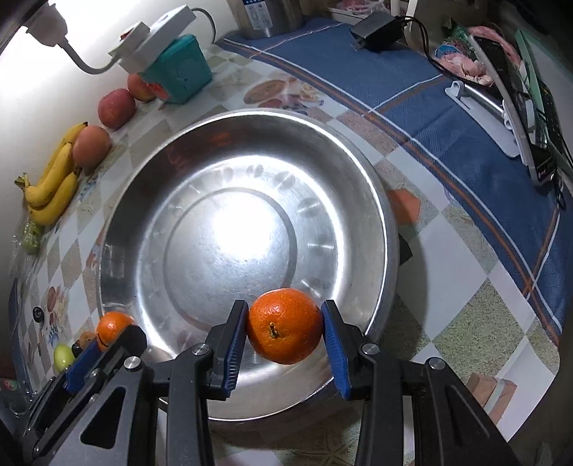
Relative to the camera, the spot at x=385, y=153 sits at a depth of 169 millimeters.
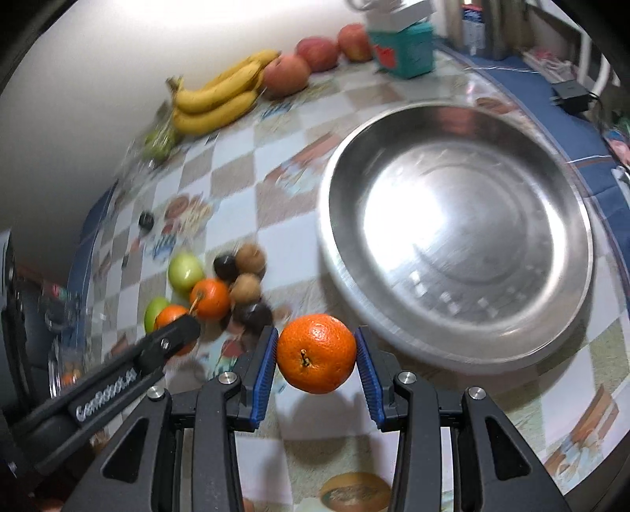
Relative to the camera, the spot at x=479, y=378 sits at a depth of 125 millimeters.
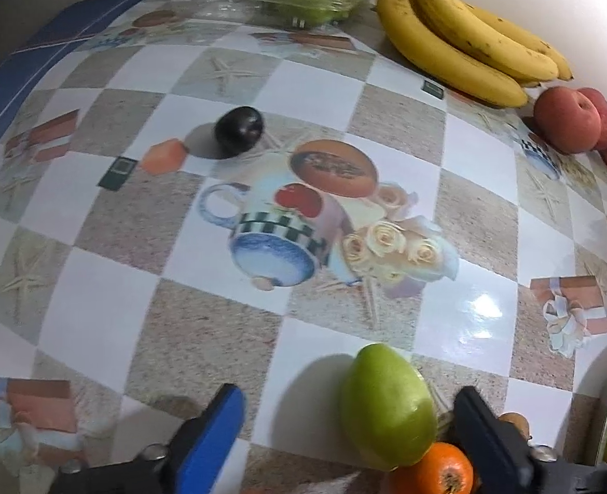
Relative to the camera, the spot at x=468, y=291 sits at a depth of 164 millimeters.
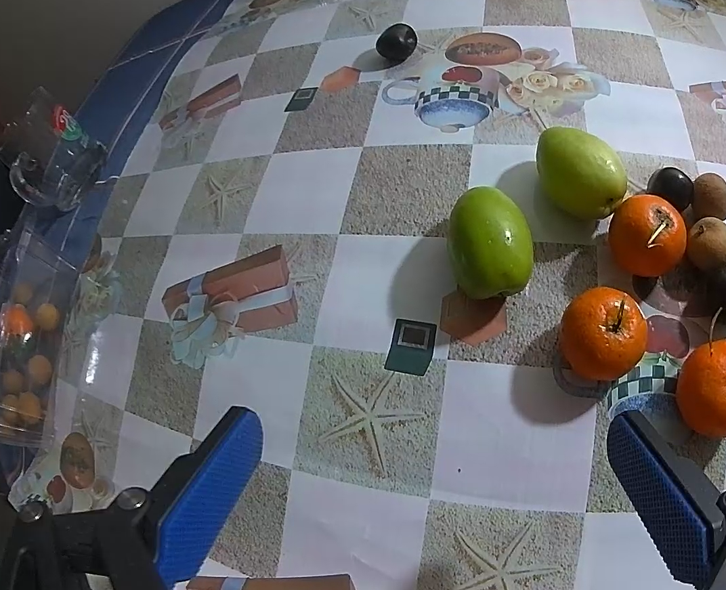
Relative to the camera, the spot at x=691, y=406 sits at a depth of 119 millimeters.
